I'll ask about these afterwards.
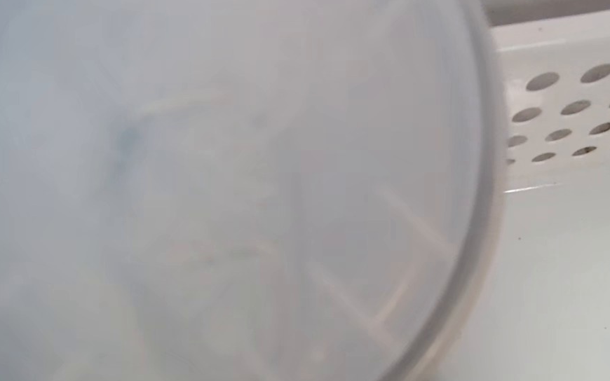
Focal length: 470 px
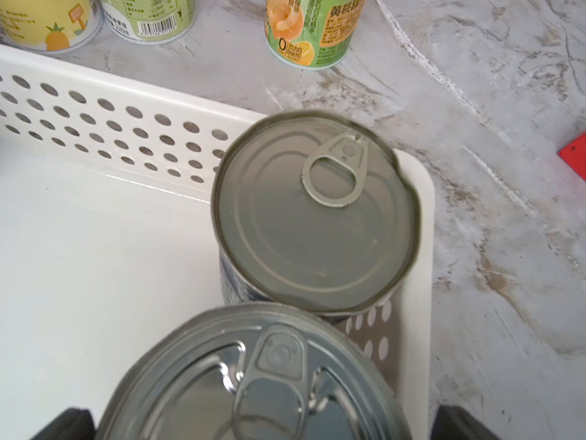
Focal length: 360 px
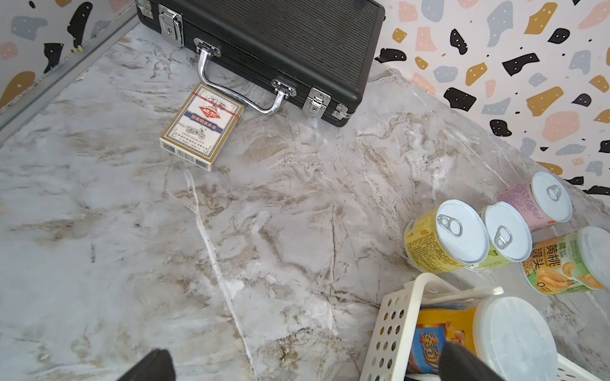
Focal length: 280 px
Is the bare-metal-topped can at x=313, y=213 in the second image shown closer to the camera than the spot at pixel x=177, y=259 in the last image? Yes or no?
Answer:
Yes
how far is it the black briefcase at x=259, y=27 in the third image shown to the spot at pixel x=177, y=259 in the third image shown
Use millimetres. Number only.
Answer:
270
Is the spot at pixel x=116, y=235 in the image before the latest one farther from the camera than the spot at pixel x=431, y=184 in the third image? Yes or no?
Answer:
No
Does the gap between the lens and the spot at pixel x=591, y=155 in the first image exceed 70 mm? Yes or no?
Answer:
Yes
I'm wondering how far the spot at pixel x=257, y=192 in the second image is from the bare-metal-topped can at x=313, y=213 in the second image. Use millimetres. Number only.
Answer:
21
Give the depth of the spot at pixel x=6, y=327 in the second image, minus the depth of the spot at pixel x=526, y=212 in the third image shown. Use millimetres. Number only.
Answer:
-217
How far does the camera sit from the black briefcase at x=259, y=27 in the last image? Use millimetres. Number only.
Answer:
348
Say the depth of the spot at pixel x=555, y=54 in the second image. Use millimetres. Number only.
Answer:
350
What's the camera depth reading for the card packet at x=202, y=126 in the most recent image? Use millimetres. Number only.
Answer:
319
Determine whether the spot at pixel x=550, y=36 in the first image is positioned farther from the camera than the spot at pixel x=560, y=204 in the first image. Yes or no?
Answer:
No
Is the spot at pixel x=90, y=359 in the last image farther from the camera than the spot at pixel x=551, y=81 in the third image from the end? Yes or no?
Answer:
Yes
